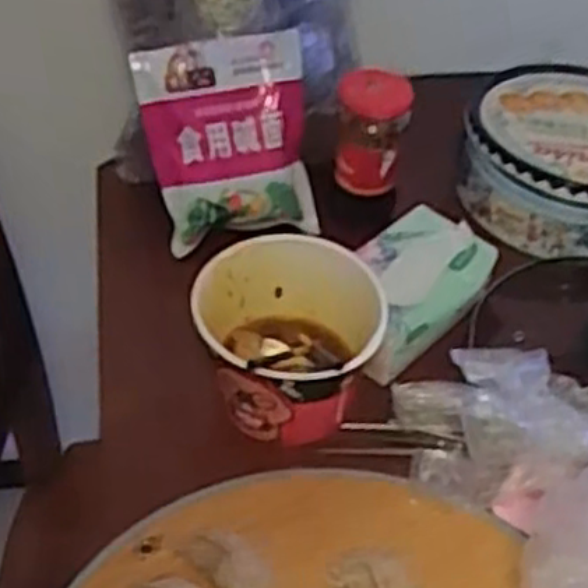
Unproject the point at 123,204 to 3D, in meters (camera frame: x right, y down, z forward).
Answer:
(-0.158, -0.080, 0.949)

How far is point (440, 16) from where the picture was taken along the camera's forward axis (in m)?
1.179

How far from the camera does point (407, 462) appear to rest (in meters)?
0.751

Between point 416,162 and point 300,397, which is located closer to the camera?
point 300,397

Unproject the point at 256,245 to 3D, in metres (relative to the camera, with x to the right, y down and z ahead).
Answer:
(-0.028, -0.035, 0.756)

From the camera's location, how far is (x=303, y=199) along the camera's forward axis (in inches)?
35.54

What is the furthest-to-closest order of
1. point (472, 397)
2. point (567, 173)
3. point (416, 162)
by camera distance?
point (416, 162)
point (567, 173)
point (472, 397)

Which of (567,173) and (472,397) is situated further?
(567,173)

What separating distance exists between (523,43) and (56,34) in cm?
55.4

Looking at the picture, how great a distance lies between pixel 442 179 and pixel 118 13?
1.517 feet

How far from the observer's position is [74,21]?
85.4 centimetres

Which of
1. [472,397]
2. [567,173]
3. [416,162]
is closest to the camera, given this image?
[472,397]

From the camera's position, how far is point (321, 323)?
0.818 m

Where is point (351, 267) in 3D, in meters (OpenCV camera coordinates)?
(0.044, -0.019, 0.774)

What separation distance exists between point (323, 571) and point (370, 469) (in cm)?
10.3

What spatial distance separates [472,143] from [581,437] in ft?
1.034

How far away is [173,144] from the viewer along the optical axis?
835mm

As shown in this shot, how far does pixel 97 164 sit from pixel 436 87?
0.358m

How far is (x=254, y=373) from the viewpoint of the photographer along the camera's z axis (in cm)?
68.5

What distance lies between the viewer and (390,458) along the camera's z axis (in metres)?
0.757

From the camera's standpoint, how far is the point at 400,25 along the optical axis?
1.114m

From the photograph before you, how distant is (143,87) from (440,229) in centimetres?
26.7
